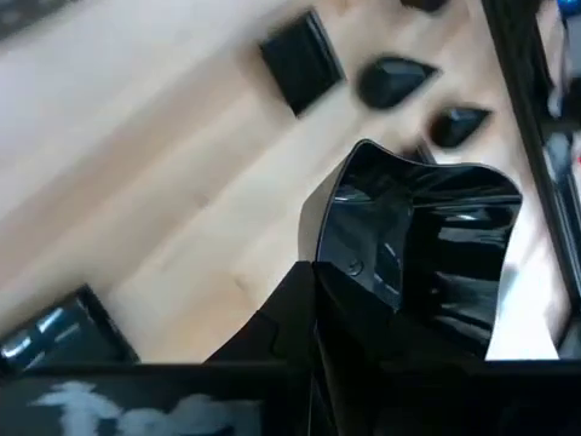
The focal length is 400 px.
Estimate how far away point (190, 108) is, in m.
0.26
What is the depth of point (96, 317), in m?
0.22
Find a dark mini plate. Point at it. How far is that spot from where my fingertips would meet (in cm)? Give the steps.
Where the fingertips would meet: at (323, 282), depth ~ 10.9 cm
Dark mini plate: at (299, 56), depth ~ 29.1 cm
Ahead = object depth - fingertip depth = 29.1 - 10.9 = 18.2 cm
Right of the fingertips ~ 0.0 cm
Down from the fingertips ~ -13.6 cm
Distance = sqrt(ahead**2 + right**2 + down**2) = sqrt(18.2**2 + 0.0**2 + (-13.6)**2) = 22.7 cm
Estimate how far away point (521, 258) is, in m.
0.55
